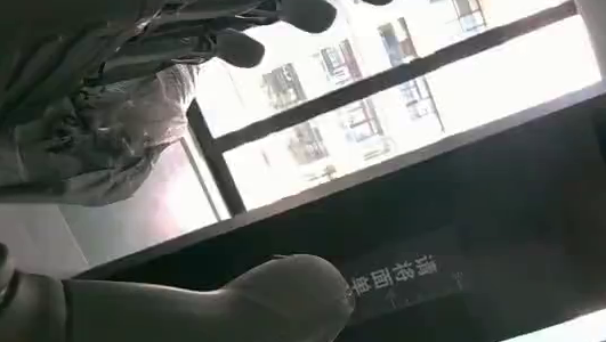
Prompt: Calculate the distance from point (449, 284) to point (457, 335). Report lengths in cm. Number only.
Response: 3.8

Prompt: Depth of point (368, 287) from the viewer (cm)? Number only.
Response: 33.4

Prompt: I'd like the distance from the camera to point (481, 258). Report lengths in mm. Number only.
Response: 320

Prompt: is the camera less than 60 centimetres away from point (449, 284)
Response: yes

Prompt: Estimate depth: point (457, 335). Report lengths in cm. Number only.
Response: 33.5

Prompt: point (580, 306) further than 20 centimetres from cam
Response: yes

